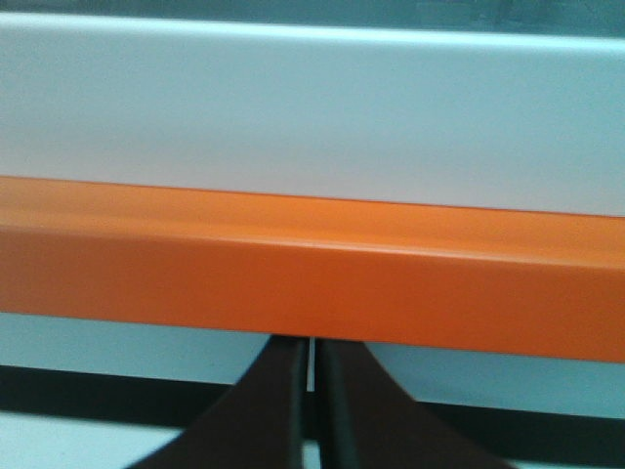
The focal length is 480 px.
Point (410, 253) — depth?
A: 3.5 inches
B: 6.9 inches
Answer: A
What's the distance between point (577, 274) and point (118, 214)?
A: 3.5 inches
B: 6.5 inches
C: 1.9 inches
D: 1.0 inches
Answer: A
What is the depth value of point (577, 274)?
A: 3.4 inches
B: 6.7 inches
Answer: A
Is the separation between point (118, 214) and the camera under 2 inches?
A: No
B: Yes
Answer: A
